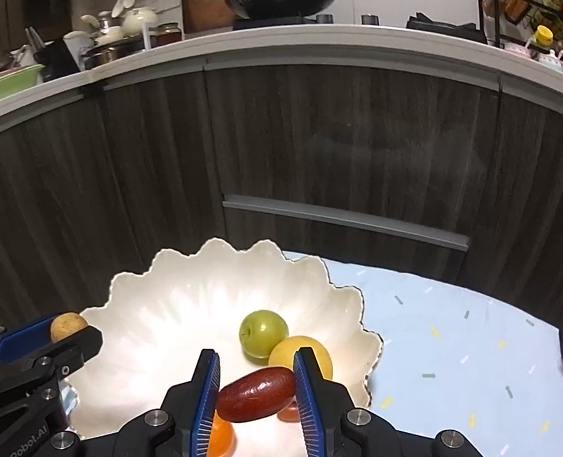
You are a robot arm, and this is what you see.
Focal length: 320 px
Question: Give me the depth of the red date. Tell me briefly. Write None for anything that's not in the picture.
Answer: 10.3 centimeters or so.

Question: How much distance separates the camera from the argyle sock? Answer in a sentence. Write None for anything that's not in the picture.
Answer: None

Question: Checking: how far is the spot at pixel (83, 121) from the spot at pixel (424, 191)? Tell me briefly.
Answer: Estimated: 87.1 centimeters.

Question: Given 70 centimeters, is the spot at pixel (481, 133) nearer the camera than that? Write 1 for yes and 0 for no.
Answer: 1

